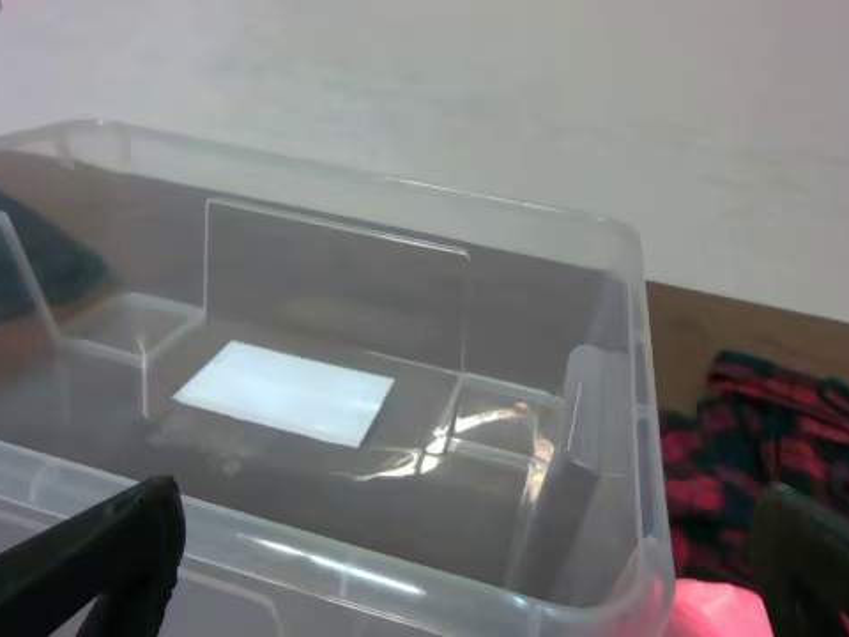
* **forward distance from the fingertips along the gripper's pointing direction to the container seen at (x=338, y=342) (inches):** 11.4
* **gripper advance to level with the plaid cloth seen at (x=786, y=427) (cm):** 21.3
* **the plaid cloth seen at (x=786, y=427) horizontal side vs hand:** right
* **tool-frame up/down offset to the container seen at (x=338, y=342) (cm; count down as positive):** 11.5
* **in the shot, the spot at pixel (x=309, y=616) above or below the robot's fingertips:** below
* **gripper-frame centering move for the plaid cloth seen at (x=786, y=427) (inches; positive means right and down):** 7.5, 5.2
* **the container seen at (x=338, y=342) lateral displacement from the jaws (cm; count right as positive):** -9.2
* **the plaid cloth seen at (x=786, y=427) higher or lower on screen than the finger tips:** higher
